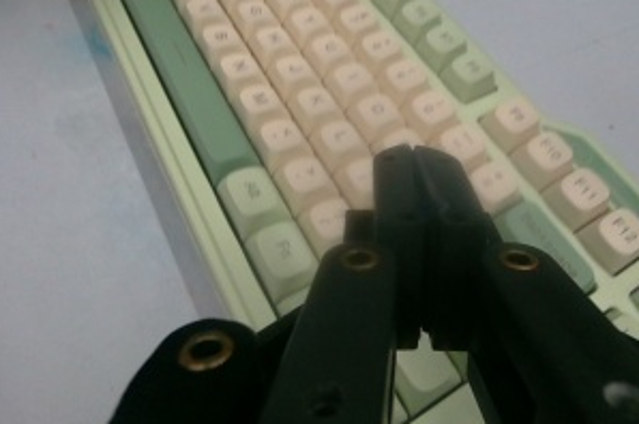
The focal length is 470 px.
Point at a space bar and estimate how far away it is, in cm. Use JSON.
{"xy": [221, 146], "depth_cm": 16.2}
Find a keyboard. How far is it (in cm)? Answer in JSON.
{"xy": [301, 65], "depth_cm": 18.7}
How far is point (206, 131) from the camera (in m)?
0.165
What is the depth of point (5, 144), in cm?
17.8
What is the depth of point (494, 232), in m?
0.083
